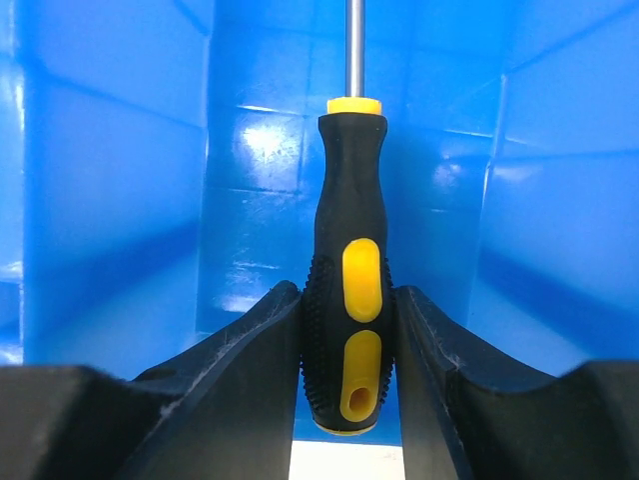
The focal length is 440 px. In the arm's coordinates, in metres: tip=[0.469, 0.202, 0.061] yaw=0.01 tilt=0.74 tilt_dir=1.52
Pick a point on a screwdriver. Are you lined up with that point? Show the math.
Screwdriver: pixel (345, 300)
Where the gripper would land if it went straight down: (347, 292)
Offset right in the picture ≈ -0.002 m
Offset up in the picture ≈ 0.006 m
Picture right, in the arm's axes = (cos(yaw), sin(yaw)) = (cos(0.01), sin(0.01)) = (1.000, 0.010)
Picture up, in the arm's axes = (-sin(yaw), cos(yaw)) = (-0.010, 1.000)
Move = offset right × picture right + offset up × picture up = -0.002 × (1.000, 0.010) + 0.006 × (-0.010, 1.000) = (-0.002, 0.006) m
New position = tip + move = (0.469, 0.202) + (-0.002, 0.006) = (0.467, 0.208) m
Length of the move = √((-0.002)² + 0.006²) = 0.006 m
Lined up (within 0.02 m)? 0.006 < 0.02, so yes
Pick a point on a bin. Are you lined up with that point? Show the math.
Bin: pixel (566, 105)
Where the gripper would land if it went straight down: (347, 292)
Offset right in the picture ≈ 0.071 m
Offset up in the picture ≈ 0.063 m
Picture right, in the arm's axes = (cos(yaw), sin(yaw)) = (cos(0.01), sin(0.01)) = (1.000, 0.010)
Picture up, in the arm's axes = (-sin(yaw), cos(yaw)) = (-0.010, 1.000)
Move = offset right × picture right + offset up × picture up = 0.071 × (1.000, 0.010) + 0.063 × (-0.010, 1.000) = (0.070, 0.064) m
New position = tip + move = (0.469, 0.202) + (0.070, 0.064) = (0.539, 0.266) m
Length of the move = √(0.070² + 0.064²) = 0.095 m
Lined up (within 0.02 m)? 0.095 ≥ 0.02, so no
